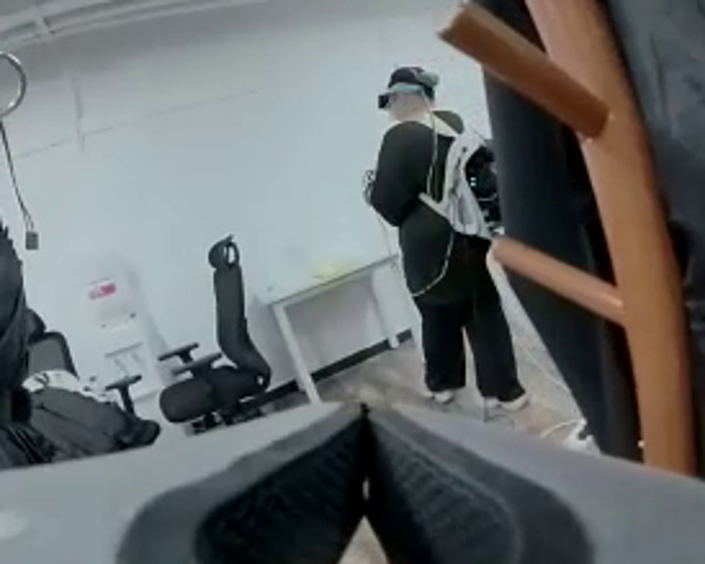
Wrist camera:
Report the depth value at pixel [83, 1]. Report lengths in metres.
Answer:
1.78 meters
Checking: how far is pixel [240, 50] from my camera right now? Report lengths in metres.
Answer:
2.57 meters
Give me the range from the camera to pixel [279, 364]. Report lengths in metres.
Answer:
2.64 meters
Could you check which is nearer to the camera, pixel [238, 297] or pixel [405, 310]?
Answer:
pixel [238, 297]
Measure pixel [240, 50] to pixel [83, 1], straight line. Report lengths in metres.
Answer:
1.17 meters
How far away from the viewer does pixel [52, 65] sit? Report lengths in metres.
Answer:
2.14 meters
